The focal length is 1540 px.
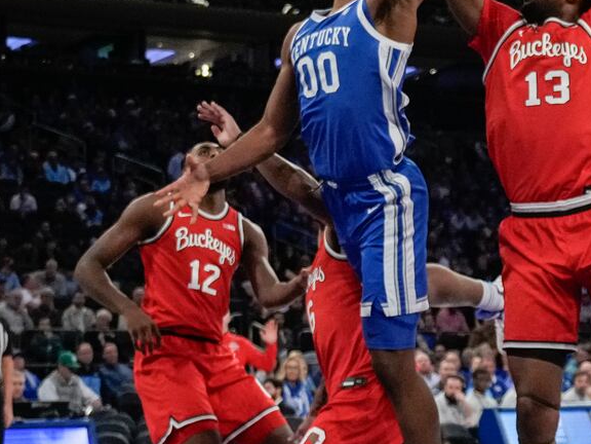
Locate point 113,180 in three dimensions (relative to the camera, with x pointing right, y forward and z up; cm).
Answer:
(-321, 2711, 74)

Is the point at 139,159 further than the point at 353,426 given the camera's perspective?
Yes

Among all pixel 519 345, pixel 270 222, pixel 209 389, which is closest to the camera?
pixel 519 345

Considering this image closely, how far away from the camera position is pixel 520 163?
5.49 meters

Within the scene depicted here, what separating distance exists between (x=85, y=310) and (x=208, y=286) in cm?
1270

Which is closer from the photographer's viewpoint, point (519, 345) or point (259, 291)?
point (519, 345)

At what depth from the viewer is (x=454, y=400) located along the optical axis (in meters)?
16.1

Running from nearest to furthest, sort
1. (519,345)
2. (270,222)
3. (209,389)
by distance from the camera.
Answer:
1. (519,345)
2. (209,389)
3. (270,222)

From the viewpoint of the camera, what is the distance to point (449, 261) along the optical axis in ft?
90.7

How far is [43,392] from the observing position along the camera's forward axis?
1516 centimetres

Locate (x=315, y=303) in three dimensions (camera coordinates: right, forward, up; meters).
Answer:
(0.08, 6.03, -0.32)

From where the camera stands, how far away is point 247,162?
560 cm

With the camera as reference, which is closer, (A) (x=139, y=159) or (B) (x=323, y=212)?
(B) (x=323, y=212)

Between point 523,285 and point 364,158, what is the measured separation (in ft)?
2.36

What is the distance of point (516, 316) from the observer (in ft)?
17.7

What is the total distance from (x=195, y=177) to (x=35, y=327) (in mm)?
13080

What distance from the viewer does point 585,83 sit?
17.9ft

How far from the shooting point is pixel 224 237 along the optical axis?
7007 mm

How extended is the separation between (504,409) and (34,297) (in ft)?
20.8

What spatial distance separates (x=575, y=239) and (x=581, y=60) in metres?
0.66

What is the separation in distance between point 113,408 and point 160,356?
8.38m

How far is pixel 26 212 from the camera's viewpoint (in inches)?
948

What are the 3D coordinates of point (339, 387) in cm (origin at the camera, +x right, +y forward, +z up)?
(17, 585, -63)
